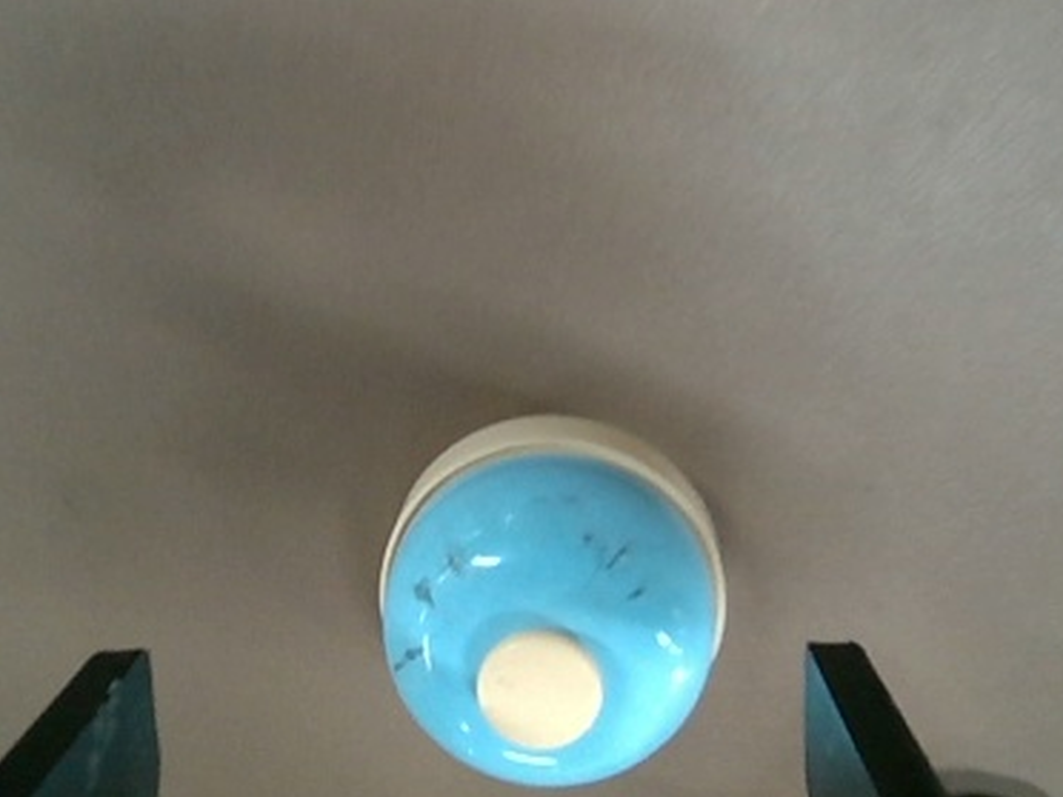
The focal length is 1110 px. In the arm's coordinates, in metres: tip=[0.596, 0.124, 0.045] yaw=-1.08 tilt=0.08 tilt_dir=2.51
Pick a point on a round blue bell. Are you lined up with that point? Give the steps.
Round blue bell: pixel (552, 601)
Going straight down, the gripper lands at: (486, 640)
Offset right in the picture ≈ 0.010 m
Offset up in the picture ≈ 0.006 m
Picture right, in the arm's axes = (cos(yaw), sin(yaw)) = (cos(-1.08), sin(-1.08)) = (0.471, -0.882)
Picture up, in the arm's axes = (-sin(yaw), cos(yaw)) = (0.882, 0.471)
Move = offset right × picture right + offset up × picture up = 0.010 × (0.471, -0.882) + 0.006 × (0.882, 0.471) = (0.010, -0.006) m
Goal = tip + move = (0.596, 0.124) + (0.010, -0.006) = (0.606, 0.118) m
Length of the move = √(0.010² + (-0.006)²) = 0.012 m
Lined up (within 0.02 m)? 0.012 < 0.02, so yes
